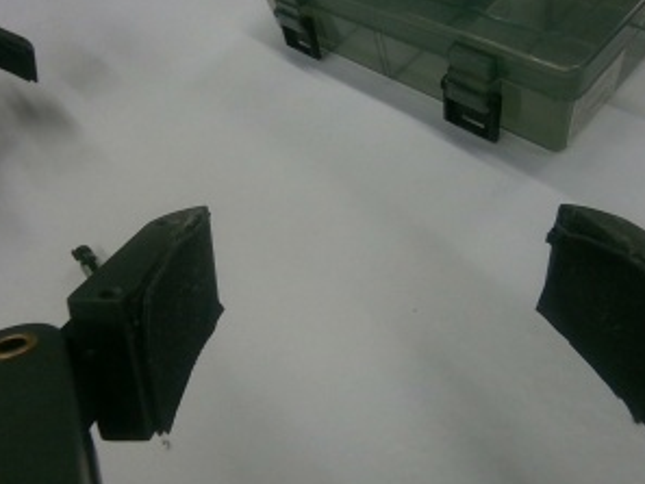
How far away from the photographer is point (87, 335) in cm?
7.0

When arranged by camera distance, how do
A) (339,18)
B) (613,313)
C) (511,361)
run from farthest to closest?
(339,18) → (511,361) → (613,313)

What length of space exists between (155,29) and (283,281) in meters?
0.25

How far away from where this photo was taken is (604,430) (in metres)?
0.14

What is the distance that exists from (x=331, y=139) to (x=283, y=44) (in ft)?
0.31

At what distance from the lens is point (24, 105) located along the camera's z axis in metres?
0.35

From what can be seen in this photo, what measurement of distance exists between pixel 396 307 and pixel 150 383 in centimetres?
11.9

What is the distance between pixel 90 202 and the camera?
270 mm

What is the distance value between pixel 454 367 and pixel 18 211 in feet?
0.87

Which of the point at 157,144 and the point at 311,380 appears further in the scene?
the point at 157,144

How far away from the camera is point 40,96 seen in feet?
1.15

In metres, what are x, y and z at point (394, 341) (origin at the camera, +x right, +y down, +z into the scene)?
(0.027, 0.037, 0.173)

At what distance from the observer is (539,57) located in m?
0.16

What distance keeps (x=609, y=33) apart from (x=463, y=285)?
0.10 metres

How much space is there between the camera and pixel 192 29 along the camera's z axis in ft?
1.09

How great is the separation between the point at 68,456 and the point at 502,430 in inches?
5.18

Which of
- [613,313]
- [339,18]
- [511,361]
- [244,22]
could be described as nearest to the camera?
[613,313]

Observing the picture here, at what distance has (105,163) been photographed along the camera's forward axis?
0.28m

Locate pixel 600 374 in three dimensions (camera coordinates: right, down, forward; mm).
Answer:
(51, 24, 84)

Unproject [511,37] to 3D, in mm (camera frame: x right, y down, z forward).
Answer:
(70, -76, 171)

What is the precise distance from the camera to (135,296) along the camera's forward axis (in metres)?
0.07

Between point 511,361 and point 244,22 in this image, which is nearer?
point 511,361

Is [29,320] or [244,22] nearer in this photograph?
[29,320]
